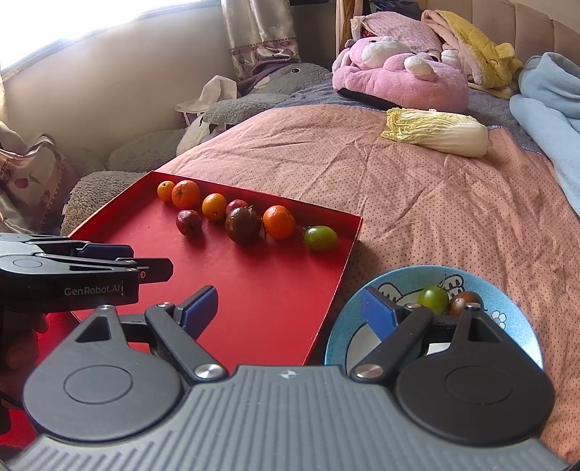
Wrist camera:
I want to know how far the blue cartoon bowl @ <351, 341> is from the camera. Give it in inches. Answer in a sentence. The blue cartoon bowl @ <351, 341> lies at roughly 8.1 inches from the camera.
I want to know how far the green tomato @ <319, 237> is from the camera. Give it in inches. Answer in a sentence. The green tomato @ <319, 237> lies at roughly 11.0 inches from the camera.
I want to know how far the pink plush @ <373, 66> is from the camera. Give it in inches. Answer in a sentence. The pink plush @ <373, 66> lies at roughly 22.9 inches from the camera.
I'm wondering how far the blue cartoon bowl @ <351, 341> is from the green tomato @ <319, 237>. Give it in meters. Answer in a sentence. The vector from the green tomato @ <319, 237> to the blue cartoon bowl @ <351, 341> has a length of 0.112 meters.
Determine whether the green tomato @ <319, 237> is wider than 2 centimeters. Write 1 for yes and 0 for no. 1
